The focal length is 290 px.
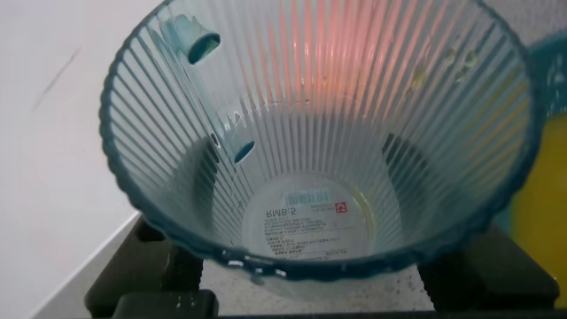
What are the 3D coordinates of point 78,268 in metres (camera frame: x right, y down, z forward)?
(-0.422, 0.232, 0.599)

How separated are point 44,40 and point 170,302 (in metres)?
0.339

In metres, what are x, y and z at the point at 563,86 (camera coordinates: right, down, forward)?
(0.199, -0.050, 0.198)

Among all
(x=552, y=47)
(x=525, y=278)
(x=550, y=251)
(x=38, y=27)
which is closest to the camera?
(x=525, y=278)

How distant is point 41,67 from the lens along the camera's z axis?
0.299 m

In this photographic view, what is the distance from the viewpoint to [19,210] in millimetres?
429

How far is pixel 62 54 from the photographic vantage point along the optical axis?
0.975 ft

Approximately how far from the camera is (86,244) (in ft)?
1.816

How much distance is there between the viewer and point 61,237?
0.510 metres

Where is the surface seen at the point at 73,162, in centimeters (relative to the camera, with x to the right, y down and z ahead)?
(-29.2, 0.6, 40.4)

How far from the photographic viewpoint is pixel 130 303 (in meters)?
0.064

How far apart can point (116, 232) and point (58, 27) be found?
1.336 ft

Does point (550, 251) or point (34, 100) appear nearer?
point (550, 251)

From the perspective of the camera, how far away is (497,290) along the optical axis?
64 mm

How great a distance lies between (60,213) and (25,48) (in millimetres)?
291

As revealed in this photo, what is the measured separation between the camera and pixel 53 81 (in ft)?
1.030

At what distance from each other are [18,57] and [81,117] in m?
0.089

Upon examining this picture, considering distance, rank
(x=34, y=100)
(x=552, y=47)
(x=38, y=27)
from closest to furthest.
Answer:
(x=552, y=47)
(x=38, y=27)
(x=34, y=100)

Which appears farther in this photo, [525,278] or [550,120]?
[550,120]

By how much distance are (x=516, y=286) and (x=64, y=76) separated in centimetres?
40.2

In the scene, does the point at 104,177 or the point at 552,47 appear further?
the point at 104,177

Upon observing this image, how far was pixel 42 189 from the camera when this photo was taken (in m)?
0.416

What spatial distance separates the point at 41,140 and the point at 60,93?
0.263 ft
